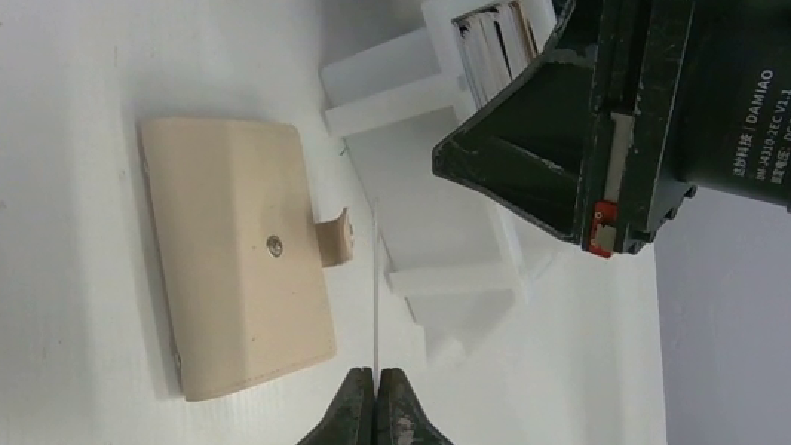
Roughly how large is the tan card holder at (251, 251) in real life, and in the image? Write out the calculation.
Actual size ≈ 10.2 cm
Edges: (236, 120), (277, 375)
Size in pixels = sqrt((277 - 236)^2 + (375 - 120)^2) = 258 px
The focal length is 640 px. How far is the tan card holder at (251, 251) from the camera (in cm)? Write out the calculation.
Distance from the camera = focal length * actual size / size in pixels = 640 * 10.2 / 258 = 25.3 cm
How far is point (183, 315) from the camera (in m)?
0.235
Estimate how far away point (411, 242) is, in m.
0.333
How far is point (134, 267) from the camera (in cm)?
23.3
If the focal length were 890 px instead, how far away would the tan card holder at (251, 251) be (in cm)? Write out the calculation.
Distance from the camera = focal length * actual size / size in pixels = 890 * 10.2 / 258 = 35.2 cm
